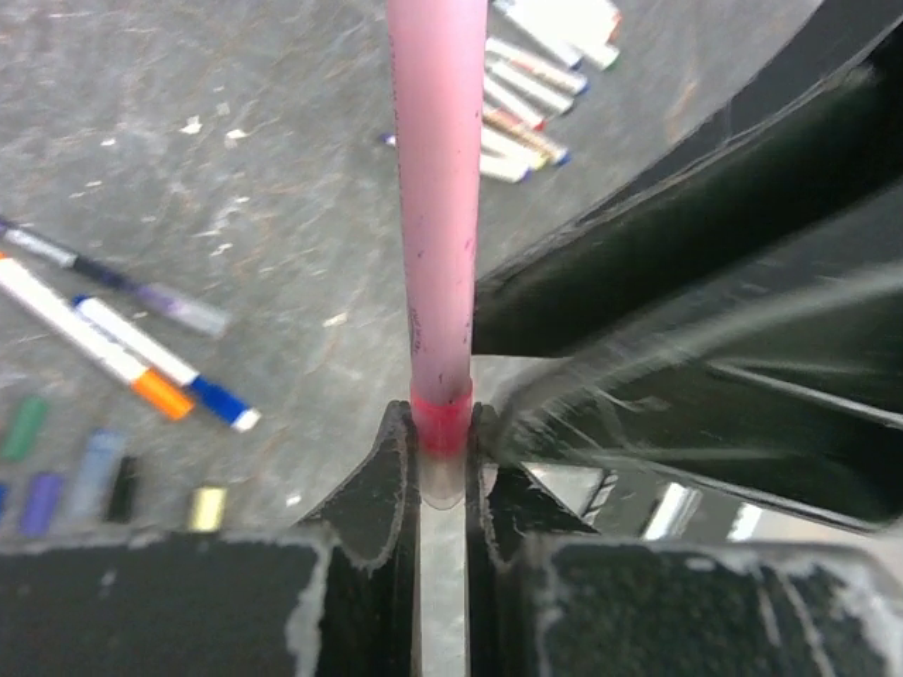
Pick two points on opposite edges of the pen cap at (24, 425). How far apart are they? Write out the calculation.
Actual size ≈ 3.2 cm
Endpoints: (10, 460), (37, 397)
Apparent size = √((37 − 10)² + (460 − 397)²) = 69 px
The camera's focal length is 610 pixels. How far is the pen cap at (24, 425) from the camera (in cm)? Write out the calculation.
Distance from the camera = focal length × actual size ÷ apparent size = 610 × 3.2 ÷ 69 = 28.3 cm
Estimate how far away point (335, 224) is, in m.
0.384
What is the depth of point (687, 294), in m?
0.093
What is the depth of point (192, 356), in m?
0.337
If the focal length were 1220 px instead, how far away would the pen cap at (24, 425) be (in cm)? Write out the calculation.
Distance from the camera = focal length × actual size ÷ apparent size = 1220 × 3.2 ÷ 69 = 56.6 cm
